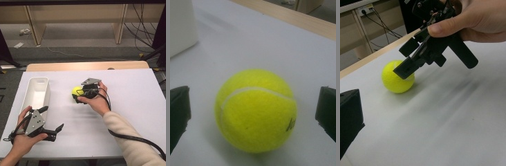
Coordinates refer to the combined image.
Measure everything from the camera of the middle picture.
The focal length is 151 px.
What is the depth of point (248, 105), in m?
0.099
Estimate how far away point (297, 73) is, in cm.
19.7
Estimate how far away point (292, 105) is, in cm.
10.6
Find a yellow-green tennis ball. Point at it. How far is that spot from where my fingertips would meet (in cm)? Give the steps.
Where the fingertips would meet: pixel (250, 91), depth ≈ 11.2 cm
Yellow-green tennis ball: pixel (255, 114), depth ≈ 9.8 cm
Ahead = object depth - fingertip depth = 9.8 - 11.2 = -1.4 cm
Right of the fingertips ≈ 0.2 cm
Down from the fingertips ≈ 1.4 cm
Total distance = sqrt(ahead^2 + right^2 + down^2) = sqrt((-1.4)^2 + 0.2^2 + 1.4^2) = 2.0 cm
